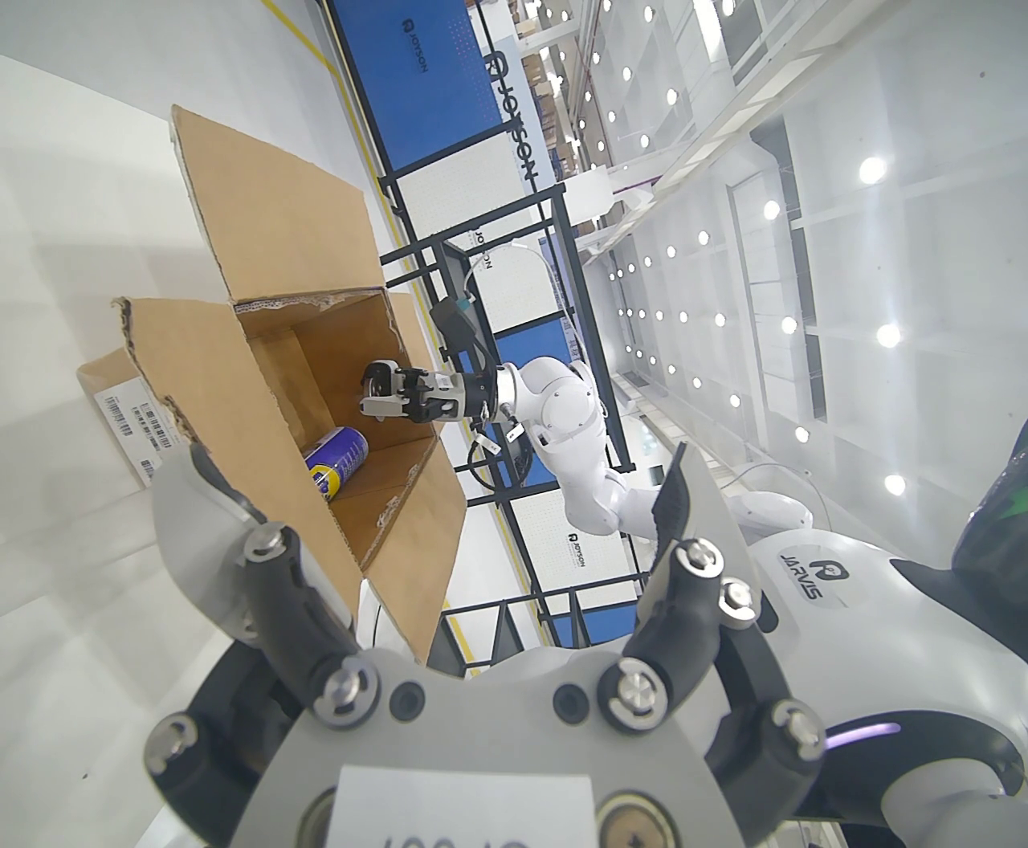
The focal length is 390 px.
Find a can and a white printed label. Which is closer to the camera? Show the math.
Can: pixel (340, 451), depth: about 49.5 cm
White printed label: pixel (144, 428), depth: about 29.2 cm
Comparison: 29.2 < 49.5
Closer to the camera: white printed label
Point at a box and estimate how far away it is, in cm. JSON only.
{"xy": [383, 525], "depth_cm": 38.9}
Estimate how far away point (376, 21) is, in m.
2.562
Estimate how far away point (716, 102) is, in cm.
371.9
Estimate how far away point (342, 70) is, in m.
2.697
